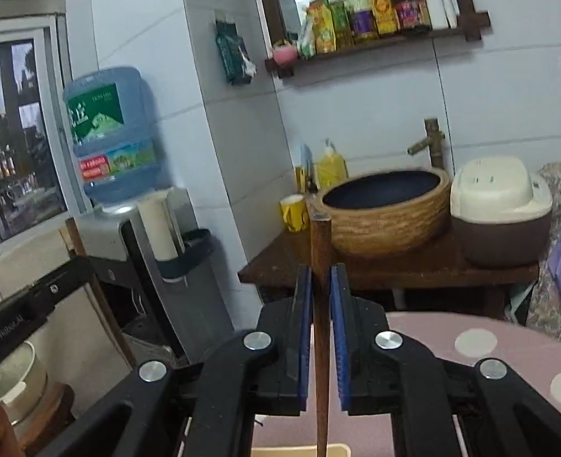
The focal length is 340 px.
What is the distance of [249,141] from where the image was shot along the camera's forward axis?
3.481 feet

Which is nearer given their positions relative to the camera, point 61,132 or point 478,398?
point 478,398

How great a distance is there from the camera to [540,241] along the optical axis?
55.1cm

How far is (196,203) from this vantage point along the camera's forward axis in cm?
104.2

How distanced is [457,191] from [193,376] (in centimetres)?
68.1

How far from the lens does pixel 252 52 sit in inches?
41.83

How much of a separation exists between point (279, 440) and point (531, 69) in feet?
3.743

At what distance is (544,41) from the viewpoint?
68.1 centimetres

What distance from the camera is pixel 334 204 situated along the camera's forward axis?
3.215ft

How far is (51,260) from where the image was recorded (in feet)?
3.055

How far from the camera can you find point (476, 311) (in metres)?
0.733

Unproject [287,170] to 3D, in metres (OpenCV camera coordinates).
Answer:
(0.026, -0.214, 1.248)

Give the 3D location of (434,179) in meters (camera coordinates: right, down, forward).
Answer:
(0.429, -0.130, 0.874)

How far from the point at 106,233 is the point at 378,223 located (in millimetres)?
712

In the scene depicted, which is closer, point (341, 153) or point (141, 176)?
point (141, 176)

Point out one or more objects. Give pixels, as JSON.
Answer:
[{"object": "pink dotted table", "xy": [540, 384]}]

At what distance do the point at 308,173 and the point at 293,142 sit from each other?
13.7 cm
